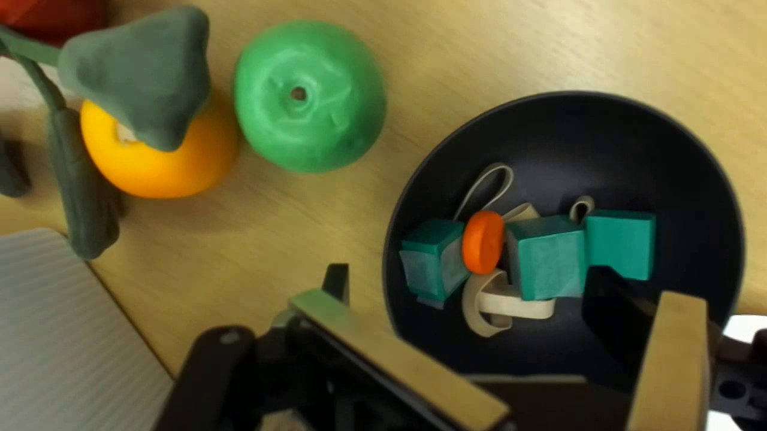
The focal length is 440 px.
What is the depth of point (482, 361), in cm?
26.8
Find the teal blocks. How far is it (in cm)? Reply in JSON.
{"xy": [621, 243], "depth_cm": 24.3}
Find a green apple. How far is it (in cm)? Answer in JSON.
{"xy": [310, 96], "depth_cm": 19.7}
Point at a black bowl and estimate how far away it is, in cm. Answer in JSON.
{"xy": [594, 137], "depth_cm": 24.1}
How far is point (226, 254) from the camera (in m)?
0.289
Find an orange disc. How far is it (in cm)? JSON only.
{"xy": [483, 243], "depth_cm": 24.5}
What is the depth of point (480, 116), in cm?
20.2
